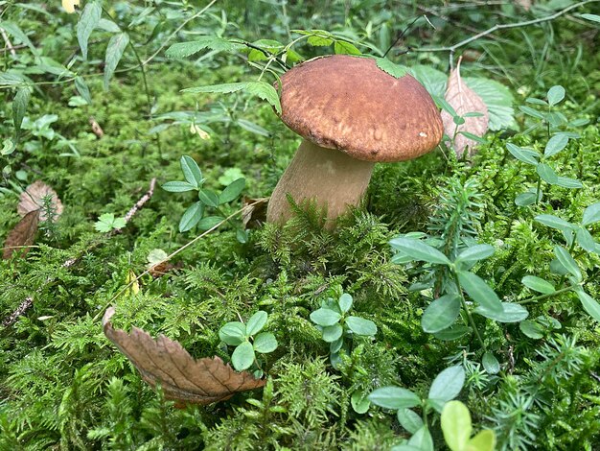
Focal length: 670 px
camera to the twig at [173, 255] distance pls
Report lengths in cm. 43.1 centimeters
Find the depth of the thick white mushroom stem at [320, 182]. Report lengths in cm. 41.7 centimeters
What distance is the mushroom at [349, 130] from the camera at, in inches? 14.4 inches
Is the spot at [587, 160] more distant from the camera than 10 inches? yes
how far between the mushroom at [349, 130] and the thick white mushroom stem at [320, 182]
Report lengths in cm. 5.9 centimeters
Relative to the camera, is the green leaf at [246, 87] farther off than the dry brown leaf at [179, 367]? yes
